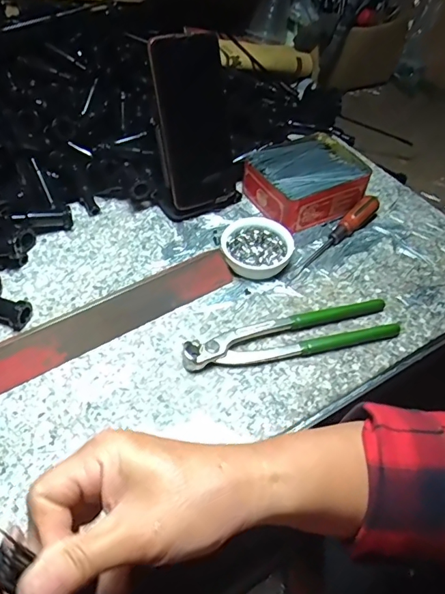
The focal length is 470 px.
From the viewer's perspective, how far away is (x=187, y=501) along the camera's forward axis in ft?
0.713

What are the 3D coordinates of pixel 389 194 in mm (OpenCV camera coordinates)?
(209, -129, 592)

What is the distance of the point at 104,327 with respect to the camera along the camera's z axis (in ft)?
1.392

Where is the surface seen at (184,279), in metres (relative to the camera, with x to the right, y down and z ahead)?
(-0.037, -0.017, 0.461)

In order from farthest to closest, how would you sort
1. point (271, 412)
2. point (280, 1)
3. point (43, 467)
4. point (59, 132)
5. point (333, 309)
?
point (280, 1) → point (59, 132) → point (333, 309) → point (271, 412) → point (43, 467)

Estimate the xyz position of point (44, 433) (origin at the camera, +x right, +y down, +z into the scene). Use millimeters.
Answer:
(-138, 106, 365)

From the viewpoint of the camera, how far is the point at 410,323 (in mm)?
455

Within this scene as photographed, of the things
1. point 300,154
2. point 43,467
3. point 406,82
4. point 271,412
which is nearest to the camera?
point 43,467

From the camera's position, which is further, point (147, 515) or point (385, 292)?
point (385, 292)

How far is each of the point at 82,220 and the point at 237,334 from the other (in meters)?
0.235

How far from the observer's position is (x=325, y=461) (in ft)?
0.824

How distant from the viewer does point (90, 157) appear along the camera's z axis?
56.2 cm

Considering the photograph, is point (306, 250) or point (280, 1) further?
point (280, 1)

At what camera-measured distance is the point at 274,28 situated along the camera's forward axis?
2.464 ft

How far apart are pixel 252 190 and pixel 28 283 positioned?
0.883 ft

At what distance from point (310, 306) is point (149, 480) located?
283mm

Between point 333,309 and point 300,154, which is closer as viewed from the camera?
point 333,309

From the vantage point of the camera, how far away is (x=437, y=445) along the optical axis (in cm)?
27.9

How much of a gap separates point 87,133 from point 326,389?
1.262 feet

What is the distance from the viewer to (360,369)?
16.54 inches

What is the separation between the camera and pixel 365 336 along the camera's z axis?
43.7 centimetres

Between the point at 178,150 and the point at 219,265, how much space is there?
0.134 metres

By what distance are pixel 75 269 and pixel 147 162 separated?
152mm
